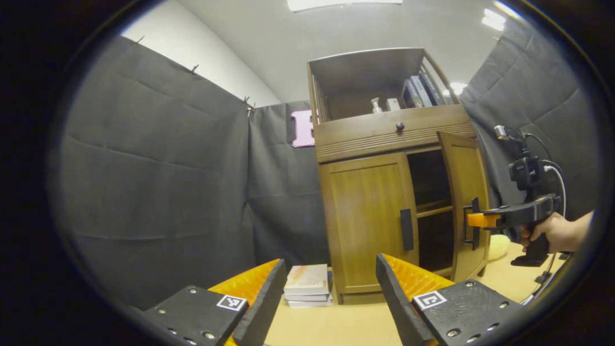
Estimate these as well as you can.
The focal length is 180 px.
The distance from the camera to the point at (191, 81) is 1.05 metres.
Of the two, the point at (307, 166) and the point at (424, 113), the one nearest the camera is the point at (424, 113).
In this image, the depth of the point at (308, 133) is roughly 1.51 metres.
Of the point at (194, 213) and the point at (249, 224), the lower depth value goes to the point at (194, 213).
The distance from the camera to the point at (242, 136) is 1.56 metres.
